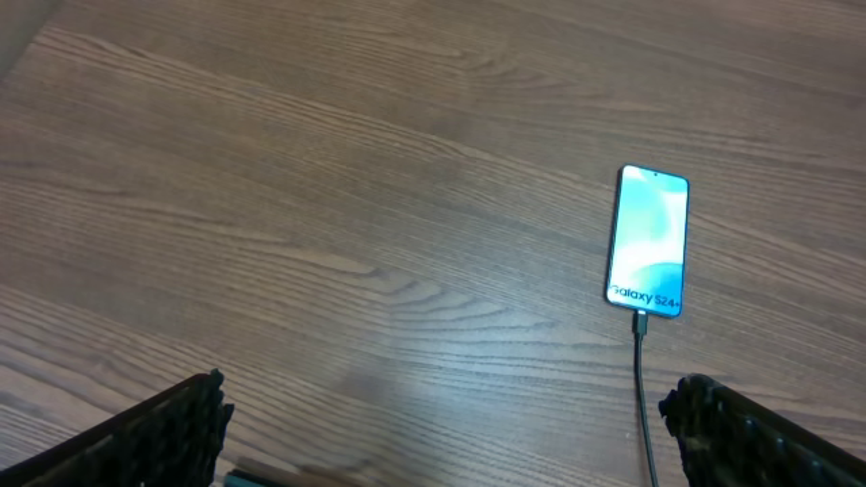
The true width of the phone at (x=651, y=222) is 8 cm.
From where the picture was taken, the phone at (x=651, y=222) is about 46 cm away.
